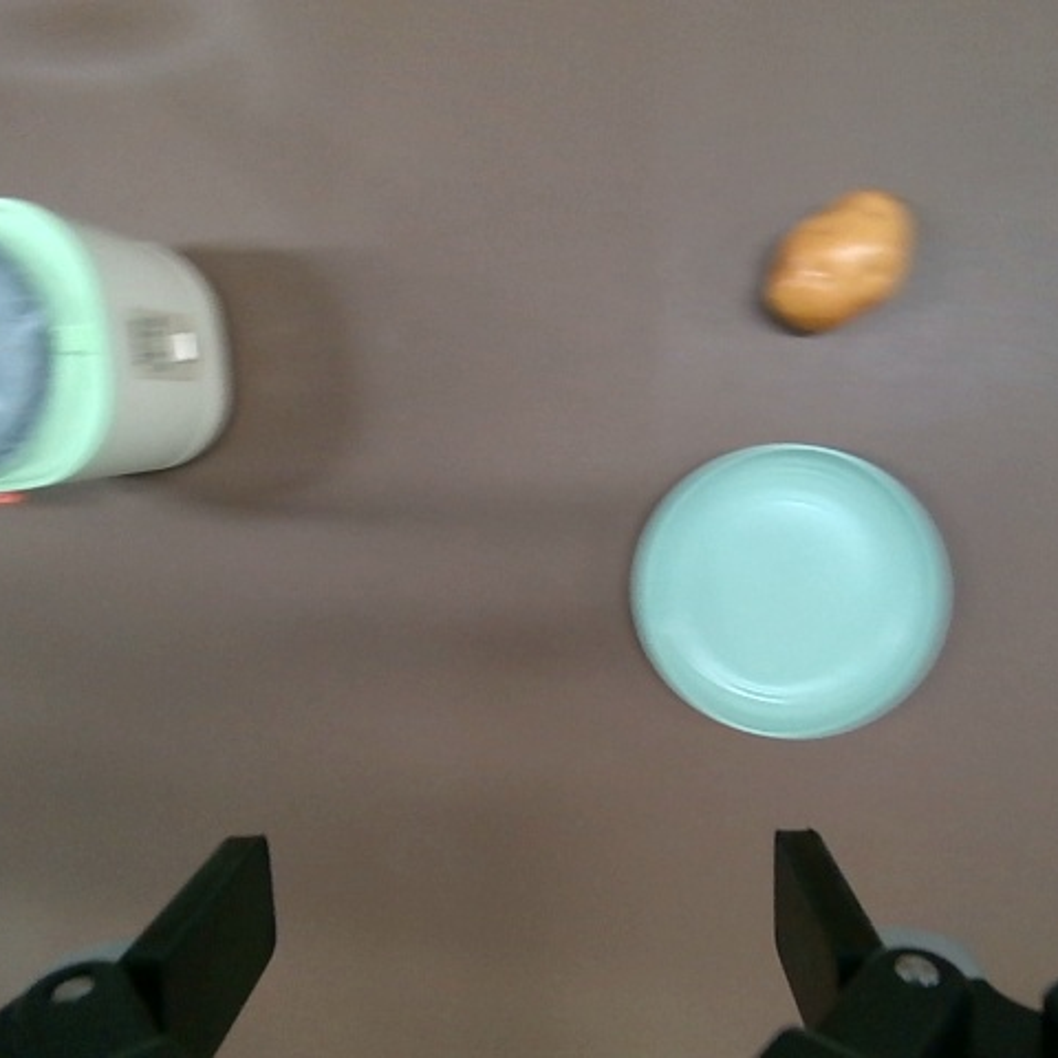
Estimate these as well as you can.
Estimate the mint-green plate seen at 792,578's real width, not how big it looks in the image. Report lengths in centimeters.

21.4 cm

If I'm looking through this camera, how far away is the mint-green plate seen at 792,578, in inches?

22.8 in

